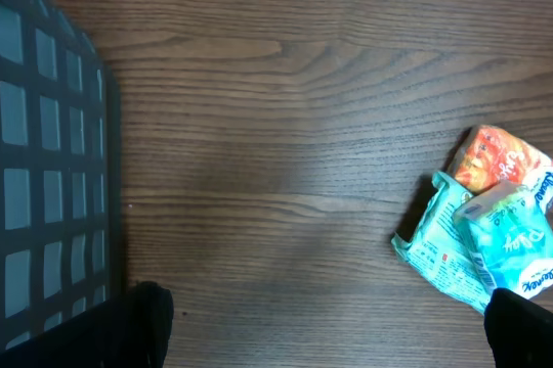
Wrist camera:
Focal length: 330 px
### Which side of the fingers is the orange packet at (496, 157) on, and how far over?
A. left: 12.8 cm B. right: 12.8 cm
B. right: 12.8 cm

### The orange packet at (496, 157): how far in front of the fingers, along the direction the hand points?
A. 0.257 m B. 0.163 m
B. 0.163 m

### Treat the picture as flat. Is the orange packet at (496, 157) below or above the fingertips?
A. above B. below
A. above

